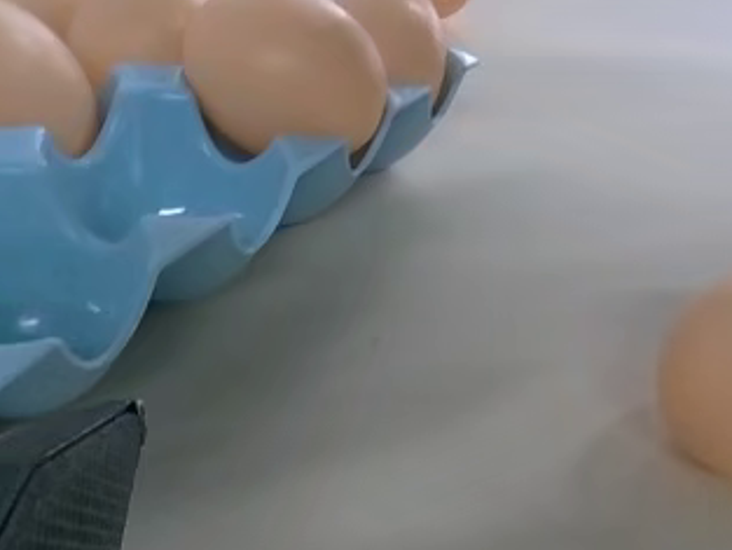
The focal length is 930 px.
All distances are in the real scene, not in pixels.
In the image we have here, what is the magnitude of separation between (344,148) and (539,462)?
86mm

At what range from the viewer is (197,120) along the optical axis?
209 mm

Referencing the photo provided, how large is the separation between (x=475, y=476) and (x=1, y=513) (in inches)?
4.33

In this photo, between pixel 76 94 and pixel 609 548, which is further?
pixel 76 94

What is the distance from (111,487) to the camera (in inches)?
3.62

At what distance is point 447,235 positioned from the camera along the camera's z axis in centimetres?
24.1

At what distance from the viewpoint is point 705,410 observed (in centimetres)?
17.2

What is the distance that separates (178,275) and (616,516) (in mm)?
93

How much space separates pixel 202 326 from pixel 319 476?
0.051 m

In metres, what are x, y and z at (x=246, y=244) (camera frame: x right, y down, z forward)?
(-0.024, -0.006, 0.188)

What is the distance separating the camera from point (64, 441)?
0.271ft

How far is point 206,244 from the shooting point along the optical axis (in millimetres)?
172

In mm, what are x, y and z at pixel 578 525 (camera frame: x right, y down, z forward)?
(37, 44, 157)

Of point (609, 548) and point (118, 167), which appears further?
point (118, 167)

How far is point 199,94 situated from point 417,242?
0.065 meters

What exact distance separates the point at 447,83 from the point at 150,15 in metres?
0.080

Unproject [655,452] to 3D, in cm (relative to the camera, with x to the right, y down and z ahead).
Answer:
(5.6, 3.5, 17.5)

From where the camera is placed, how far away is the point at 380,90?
8.69 inches

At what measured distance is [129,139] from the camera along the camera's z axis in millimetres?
205

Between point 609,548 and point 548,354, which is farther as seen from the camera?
point 548,354

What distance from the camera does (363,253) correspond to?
0.230 metres
